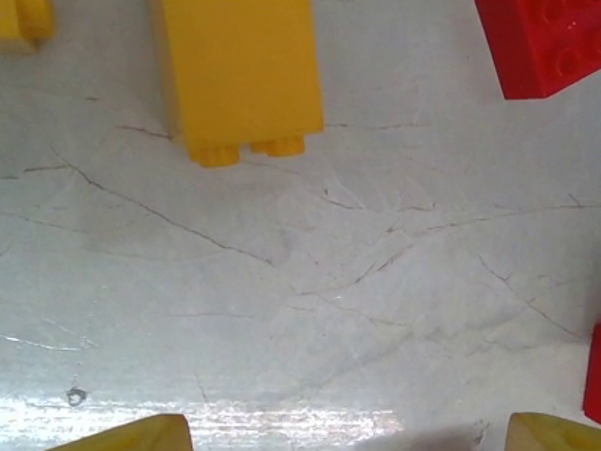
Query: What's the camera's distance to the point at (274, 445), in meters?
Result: Around 0.178 m.
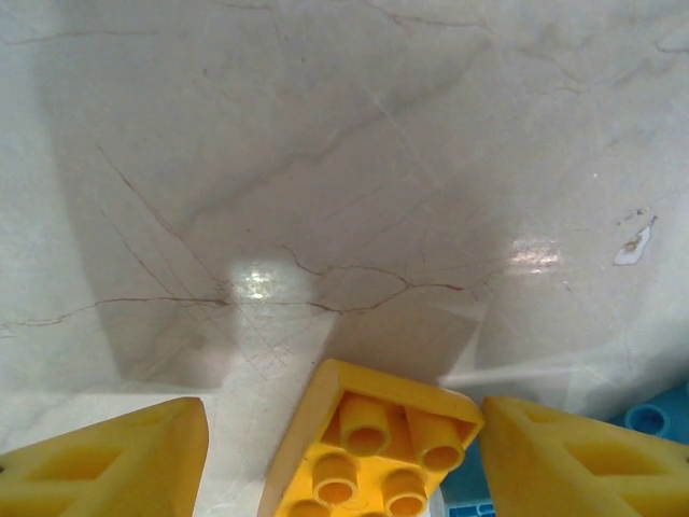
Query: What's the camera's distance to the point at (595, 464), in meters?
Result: Around 0.071 m.
